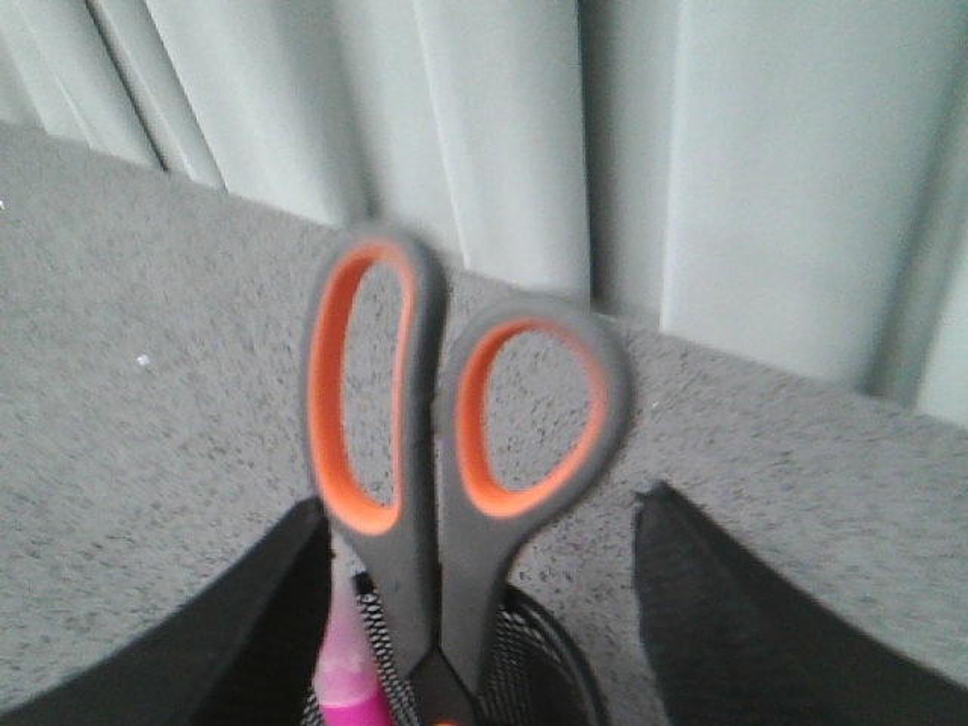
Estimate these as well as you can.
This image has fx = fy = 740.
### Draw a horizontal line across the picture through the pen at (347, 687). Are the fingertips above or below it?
above

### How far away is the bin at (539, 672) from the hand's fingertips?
0.070 meters

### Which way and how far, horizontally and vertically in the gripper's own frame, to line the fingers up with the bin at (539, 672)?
right: 0.011 meters; down: 0.059 meters

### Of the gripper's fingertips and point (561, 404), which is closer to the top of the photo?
point (561, 404)

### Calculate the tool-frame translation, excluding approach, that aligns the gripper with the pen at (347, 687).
left: 0.032 meters; down: 0.060 meters

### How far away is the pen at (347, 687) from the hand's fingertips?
0.076 meters

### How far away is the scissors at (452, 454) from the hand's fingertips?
0.027 meters

